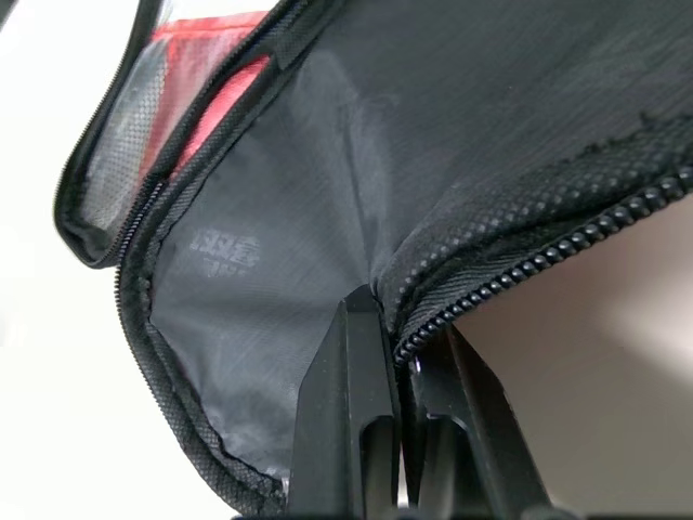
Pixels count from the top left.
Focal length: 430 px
- Estimate how far from the lens the spot at (197, 199) is. Report lengths in centimetres. No need to be exact. Use a full sentence.
- The camera is separated from the spot at (197, 199) by 14cm.
- Compute the depth of the spot at (121, 63) in camera coordinates. Report lengths in centimetres. No need to be exact. Use a full sentence.
- Looking through the camera, the spot at (121, 63) is about 20cm away.
- depth from camera for the spot at (272, 59)
Report lengths in centimetres. No need to be exact. Use a full sentence.
- The z-distance from the camera to the spot at (272, 59) is 14cm.
- The spot at (336, 135) is it farther from camera than the spot at (222, 49)? True or false?
- False
- Camera distance of the spot at (231, 282)? Report lengths in centimetres. No need to be exact. Use a full sentence.
- In camera coordinates, the spot at (231, 282) has a depth of 12cm.
